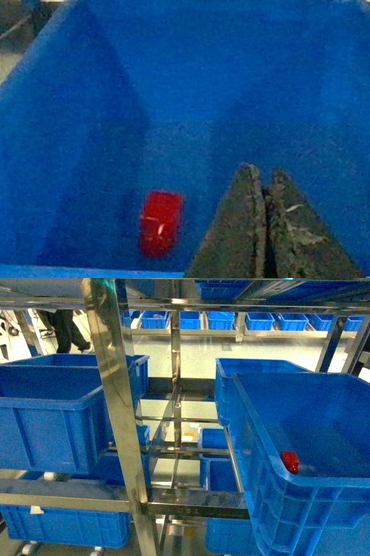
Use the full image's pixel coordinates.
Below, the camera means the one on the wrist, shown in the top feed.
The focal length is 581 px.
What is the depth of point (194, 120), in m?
0.697
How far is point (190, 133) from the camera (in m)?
0.675
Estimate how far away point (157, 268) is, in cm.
47.4
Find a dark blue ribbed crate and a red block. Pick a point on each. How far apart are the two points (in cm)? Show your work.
Dark blue ribbed crate: at (19, 277), depth ≈ 25.0 cm
Red block: at (158, 222), depth ≈ 47.5 cm
Gap in the image plane ≈ 5.9 cm
Depth gap = 47.5 - 25.0 = 22.5 cm
Total distance = sqrt(gap in the image plane^2 + depth gap^2) = sqrt(5.9^2 + 22.5^2) = 23.3 cm
